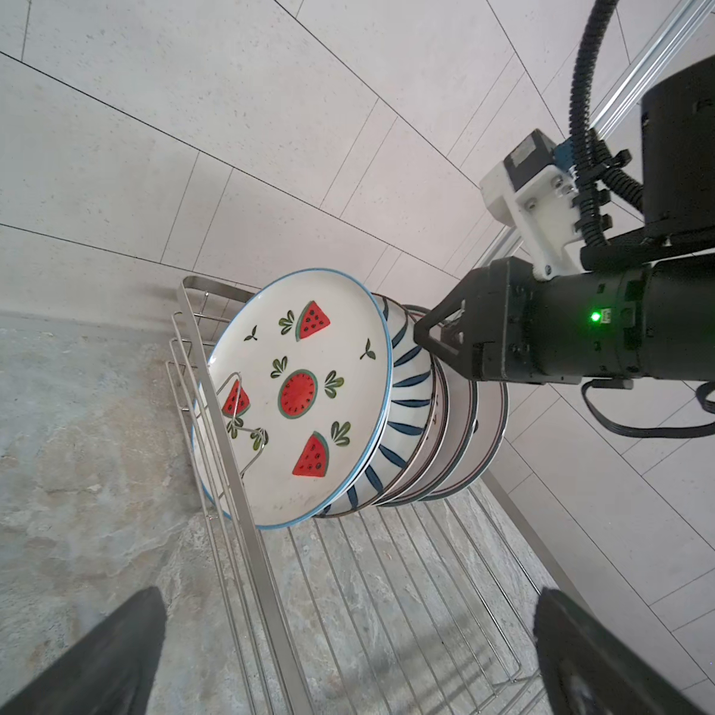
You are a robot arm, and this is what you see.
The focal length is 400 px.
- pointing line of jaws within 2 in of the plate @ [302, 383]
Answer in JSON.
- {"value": false}
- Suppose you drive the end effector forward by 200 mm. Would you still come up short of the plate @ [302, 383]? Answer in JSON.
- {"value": true}
